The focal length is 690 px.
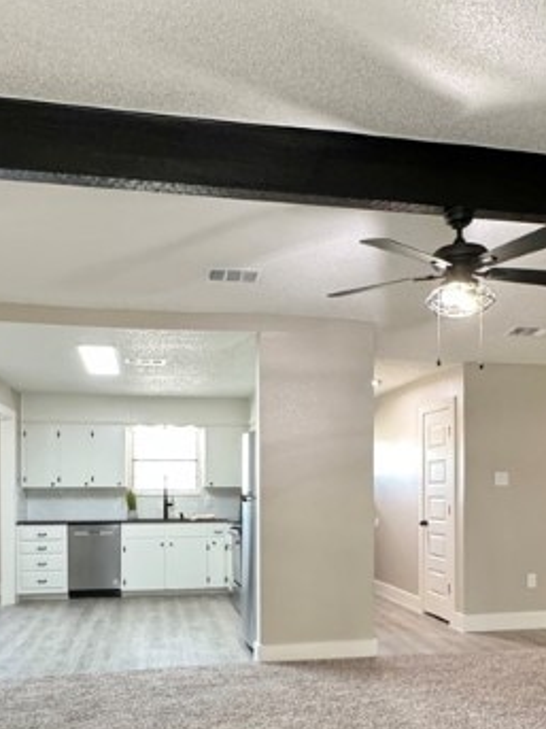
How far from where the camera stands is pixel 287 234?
158 inches

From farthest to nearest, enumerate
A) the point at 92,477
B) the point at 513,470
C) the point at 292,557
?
1. the point at 92,477
2. the point at 513,470
3. the point at 292,557

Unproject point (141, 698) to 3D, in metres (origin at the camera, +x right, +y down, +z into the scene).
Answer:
(-0.80, 2.02, 3.89)

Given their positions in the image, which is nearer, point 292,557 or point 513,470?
point 292,557

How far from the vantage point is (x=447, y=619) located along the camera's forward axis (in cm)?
632

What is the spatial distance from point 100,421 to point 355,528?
14.6 ft

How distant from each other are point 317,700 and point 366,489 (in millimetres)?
1683

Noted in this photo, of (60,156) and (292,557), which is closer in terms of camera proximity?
(60,156)

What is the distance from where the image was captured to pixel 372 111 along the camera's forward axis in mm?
2868

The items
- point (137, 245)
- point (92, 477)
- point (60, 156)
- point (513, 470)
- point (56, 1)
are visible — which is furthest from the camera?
point (92, 477)

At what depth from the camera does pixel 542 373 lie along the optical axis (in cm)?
656

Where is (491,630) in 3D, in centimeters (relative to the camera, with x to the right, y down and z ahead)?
(201, 246, 598)

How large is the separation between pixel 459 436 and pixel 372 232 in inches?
114

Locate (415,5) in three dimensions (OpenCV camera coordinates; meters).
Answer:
(0.43, -1.03, 2.27)

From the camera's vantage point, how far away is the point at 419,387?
736 centimetres

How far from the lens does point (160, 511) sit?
8.70 meters

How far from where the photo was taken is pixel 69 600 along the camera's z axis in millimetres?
7677

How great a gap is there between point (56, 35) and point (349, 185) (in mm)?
1215

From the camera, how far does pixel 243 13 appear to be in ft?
7.64

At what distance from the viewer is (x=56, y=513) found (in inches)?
334

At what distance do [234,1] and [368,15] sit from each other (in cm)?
41

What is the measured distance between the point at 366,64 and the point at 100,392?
21.0 feet

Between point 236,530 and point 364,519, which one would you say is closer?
point 364,519
